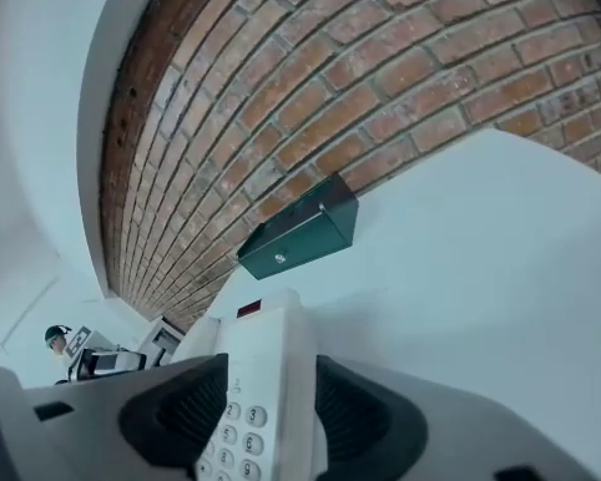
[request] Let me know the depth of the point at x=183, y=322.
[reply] 1.28 metres
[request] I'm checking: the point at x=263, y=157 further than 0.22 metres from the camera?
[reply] Yes
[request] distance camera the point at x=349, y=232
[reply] 0.29 metres
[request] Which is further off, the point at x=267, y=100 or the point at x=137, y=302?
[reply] The point at x=137, y=302
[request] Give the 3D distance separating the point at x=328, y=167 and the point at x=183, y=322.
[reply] 1.59 metres
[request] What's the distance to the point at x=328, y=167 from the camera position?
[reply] 0.39 metres
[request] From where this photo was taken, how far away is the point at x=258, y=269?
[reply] 0.39 metres
